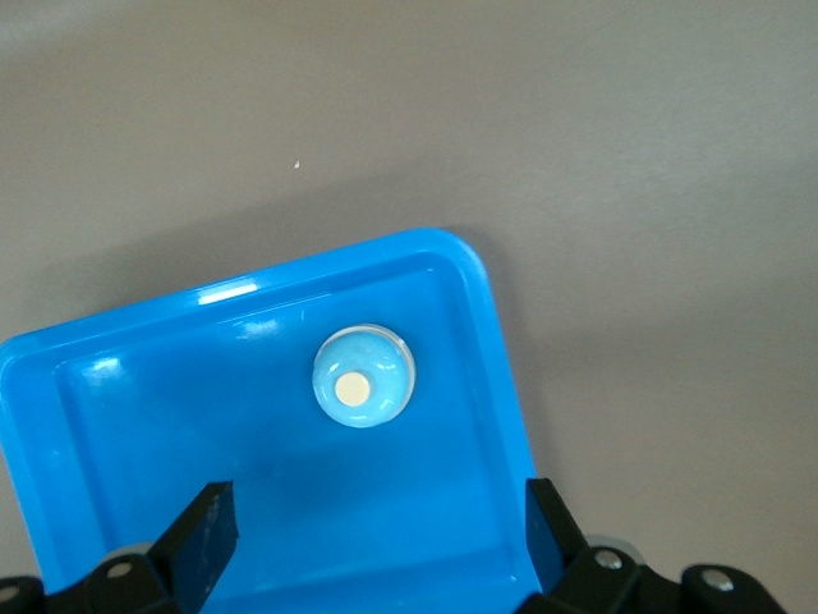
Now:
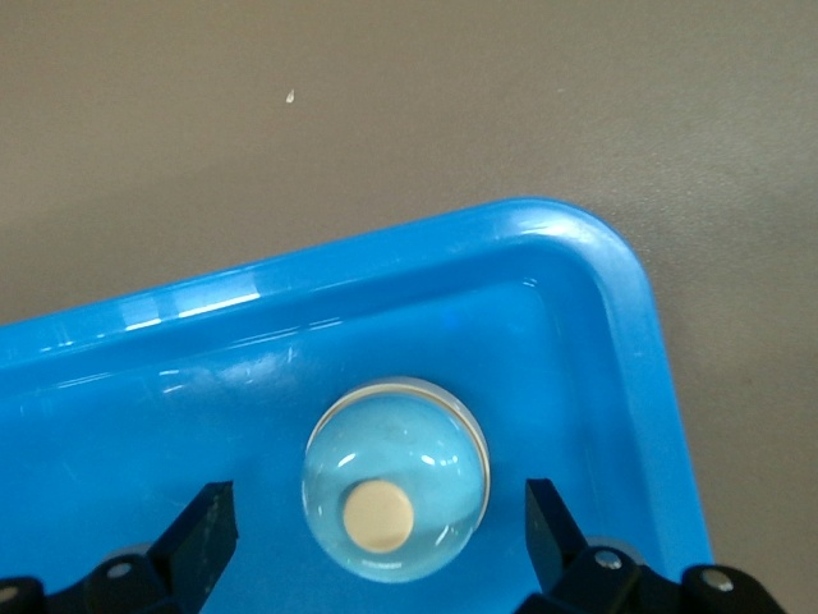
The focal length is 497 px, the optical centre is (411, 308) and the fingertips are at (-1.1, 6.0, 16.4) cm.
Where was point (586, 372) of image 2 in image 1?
[461, 318]
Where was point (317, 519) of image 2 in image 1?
[321, 393]
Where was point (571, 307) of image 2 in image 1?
[452, 283]
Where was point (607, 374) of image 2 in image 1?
[468, 317]
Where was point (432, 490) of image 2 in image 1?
[381, 379]
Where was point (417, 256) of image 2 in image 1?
[367, 259]
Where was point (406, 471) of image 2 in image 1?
[368, 369]
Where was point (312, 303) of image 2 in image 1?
[313, 285]
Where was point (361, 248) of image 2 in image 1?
[337, 257]
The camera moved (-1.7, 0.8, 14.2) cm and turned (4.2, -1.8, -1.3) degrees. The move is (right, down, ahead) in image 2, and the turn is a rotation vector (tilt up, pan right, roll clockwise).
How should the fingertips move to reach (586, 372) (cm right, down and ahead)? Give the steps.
Same point in image 1: (461, 318)
Lens distortion: small
Corrected for the turn = (461, 318) rotated by (-4.2, 1.8, 1.3) degrees = (476, 356)
Parallax in x = 476 - 586 = -110 px
Pixels from centre = 476 - 411 = 65 px
Depth = (focal length · move right - pixels from centre · move ahead) / parallax = (497 · (-1.7) - 65 · 14.2) / (-110) = (-844.9 - 923) / (-110) = -1767.9 / (-110) = 16.1 cm
Right of the camera = (x - centre x) · depth / focal length = (586 - 411) · 16.1 / 497 = 5.7 cm
Down from the camera = (y - centre y) · depth / focal length = (372 - 308) · 16.1 / 497 = 2.1 cm
From the fingertips = (right, down, depth) - fingertips = (5.7, 2.1, 16.1) - (-1.1, 6.0, 16.4) = (6.8, -3.9, -0.3) cm
Between the fingers? no
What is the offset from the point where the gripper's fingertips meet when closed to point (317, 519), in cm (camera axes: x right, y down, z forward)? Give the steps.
Same point in image 1: (321, 393)
Lens distortion: small
Corrected for the turn = (321, 393) rotated by (-4.2, 1.8, 1.3) degrees = (333, 429)
Parallax in y = 429 - 519 = -90 px
Pixels from centre = 429 - 308 = 121 px
Depth = (focal length · move down - pixels from centre · move ahead) / parallax = (497 · 0.8 - 121 · 14.2) / (-90) = (397.6 - 1718.2) / (-90) = -1320.6 / (-90) = 14.7 cm
Right of the camera = (x - centre x) · depth / focal length = (317 - 411) · 14.7 / 497 = -2.8 cm
Down from the camera = (y - centre y) · depth / focal length = (519 - 308) · 14.7 / 497 = 6.2 cm
From the fingertips = (right, down, depth) - fingertips = (-2.8, 6.2, 14.7) - (-1.1, 6.0, 16.4) = (-1.7, 0.2, -1.7) cm
Between the fingers? yes
